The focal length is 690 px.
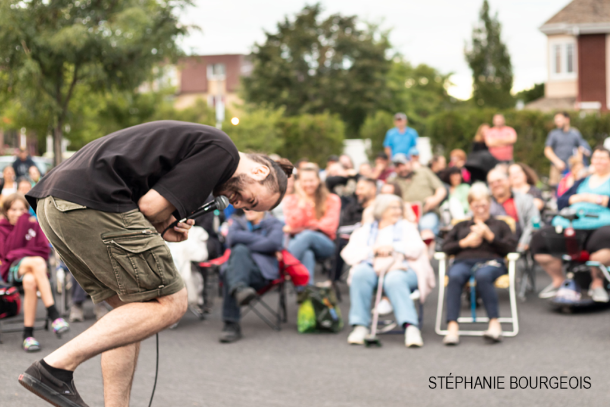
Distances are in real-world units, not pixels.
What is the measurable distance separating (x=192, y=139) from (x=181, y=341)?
3.67m

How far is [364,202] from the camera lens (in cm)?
863

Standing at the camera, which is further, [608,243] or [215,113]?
[215,113]

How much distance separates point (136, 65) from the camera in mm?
14539

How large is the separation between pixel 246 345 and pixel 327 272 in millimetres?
3915

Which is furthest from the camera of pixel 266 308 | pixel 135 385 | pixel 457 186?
pixel 457 186

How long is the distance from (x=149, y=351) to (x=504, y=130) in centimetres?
855

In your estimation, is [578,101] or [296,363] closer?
[296,363]

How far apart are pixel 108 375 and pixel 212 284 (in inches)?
235

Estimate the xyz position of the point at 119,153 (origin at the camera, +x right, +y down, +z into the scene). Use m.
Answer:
(-0.77, -0.21, 2.83)

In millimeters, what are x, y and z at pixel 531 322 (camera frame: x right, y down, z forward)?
(2198, 1158, 6660)

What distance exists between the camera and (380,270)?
20.6 ft

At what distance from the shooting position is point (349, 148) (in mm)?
26500

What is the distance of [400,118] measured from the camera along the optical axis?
41.5ft

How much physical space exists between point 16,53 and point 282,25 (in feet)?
87.1

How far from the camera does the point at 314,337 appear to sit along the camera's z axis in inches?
249

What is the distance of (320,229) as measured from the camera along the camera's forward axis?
782cm

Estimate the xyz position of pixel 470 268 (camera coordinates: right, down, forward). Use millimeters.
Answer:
(1556, 609, 6426)

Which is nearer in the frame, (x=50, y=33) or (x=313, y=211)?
(x=313, y=211)

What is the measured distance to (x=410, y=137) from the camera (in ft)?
41.5

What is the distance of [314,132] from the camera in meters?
24.4

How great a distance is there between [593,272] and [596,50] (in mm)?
25714

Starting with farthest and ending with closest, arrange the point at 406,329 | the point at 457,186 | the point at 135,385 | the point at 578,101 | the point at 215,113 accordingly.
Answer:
the point at 578,101 > the point at 215,113 > the point at 457,186 > the point at 406,329 > the point at 135,385
